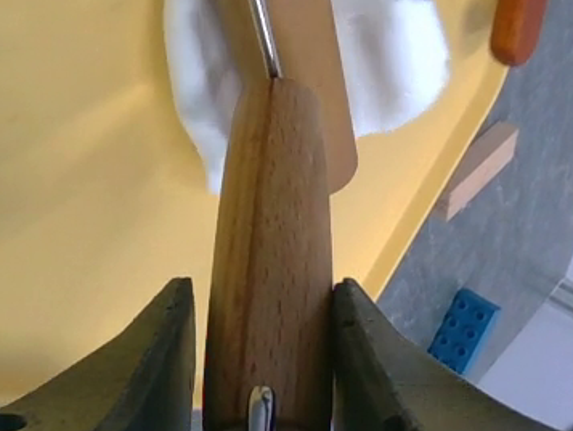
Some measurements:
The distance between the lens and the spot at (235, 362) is 120 millimetres.
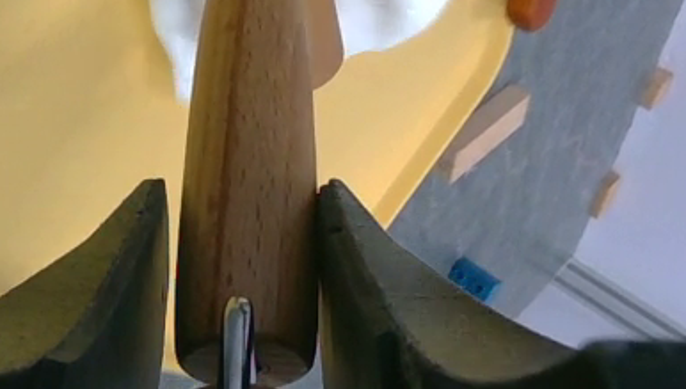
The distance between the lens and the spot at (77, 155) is 221 millimetres.
